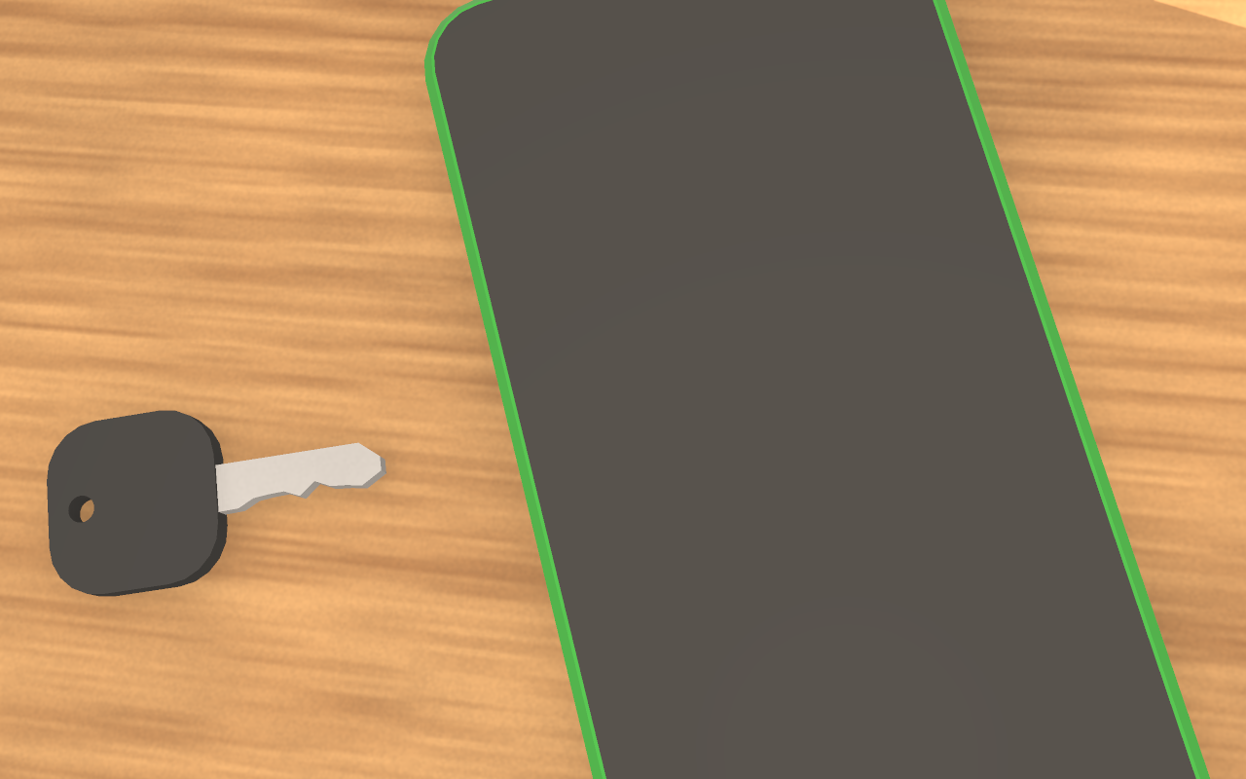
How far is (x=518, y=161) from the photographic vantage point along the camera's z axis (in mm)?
226

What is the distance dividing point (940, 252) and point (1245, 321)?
0.043 metres

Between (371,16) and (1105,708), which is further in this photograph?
(371,16)

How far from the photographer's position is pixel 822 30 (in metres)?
0.224

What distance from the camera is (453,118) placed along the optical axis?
229 millimetres

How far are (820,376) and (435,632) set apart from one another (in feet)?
0.214

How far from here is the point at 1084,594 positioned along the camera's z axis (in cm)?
20.2

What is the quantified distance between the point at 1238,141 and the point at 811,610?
9.1 cm

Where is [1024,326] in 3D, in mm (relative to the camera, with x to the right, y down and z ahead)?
(54, -8, 211)

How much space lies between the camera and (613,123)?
226mm

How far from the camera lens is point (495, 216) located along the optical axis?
22.5cm

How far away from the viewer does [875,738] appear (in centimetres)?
20.1

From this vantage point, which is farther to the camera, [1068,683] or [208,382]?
[208,382]

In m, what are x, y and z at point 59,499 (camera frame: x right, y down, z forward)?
(-0.083, 0.016, 0.230)

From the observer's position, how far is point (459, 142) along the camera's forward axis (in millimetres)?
228

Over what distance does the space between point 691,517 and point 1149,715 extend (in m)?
0.064

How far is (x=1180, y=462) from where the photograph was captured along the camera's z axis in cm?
21.2

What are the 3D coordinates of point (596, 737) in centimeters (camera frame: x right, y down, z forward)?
(-0.4, 4.6, 20.6)

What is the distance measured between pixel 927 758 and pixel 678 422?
5.5 centimetres
